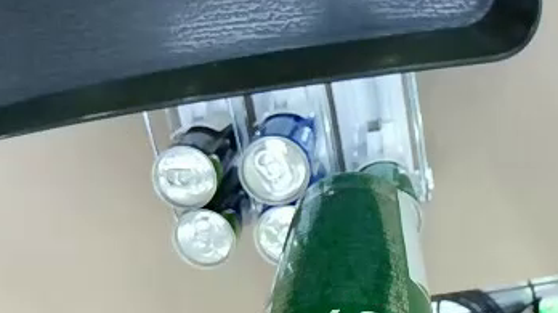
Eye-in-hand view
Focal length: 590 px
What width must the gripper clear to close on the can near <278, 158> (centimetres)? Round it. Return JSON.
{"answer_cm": 5}
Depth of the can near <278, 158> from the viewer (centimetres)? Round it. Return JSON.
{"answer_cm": 42}
